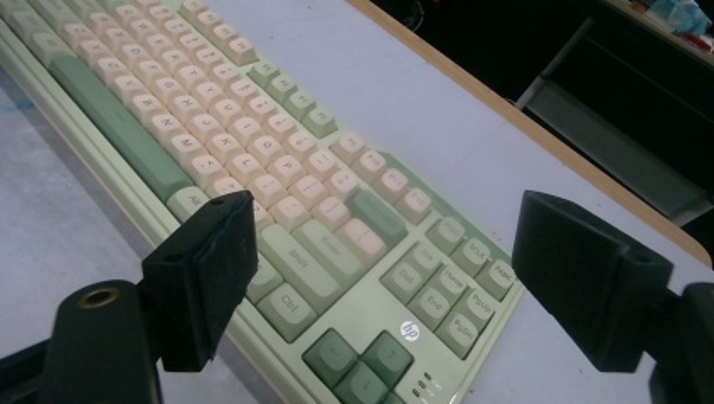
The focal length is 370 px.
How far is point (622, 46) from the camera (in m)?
1.29
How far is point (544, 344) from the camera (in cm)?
24.0
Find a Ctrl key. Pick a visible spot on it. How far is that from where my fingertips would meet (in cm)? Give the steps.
Where the fingertips would meet: at (385, 223), depth ≈ 11.2 cm
Ctrl key: at (287, 310), depth ≈ 16.3 cm
Ahead = object depth - fingertip depth = 16.3 - 11.2 = 5.1 cm
Right of the fingertips ≈ -4.0 cm
Down from the fingertips ≈ 4.2 cm
Distance = √(ahead² + right² + down²) = √(5.1² + (-4.0)² + 4.2²) = 7.7 cm
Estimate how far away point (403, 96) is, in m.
0.38
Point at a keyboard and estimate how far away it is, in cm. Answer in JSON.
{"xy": [376, 308], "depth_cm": 18.4}
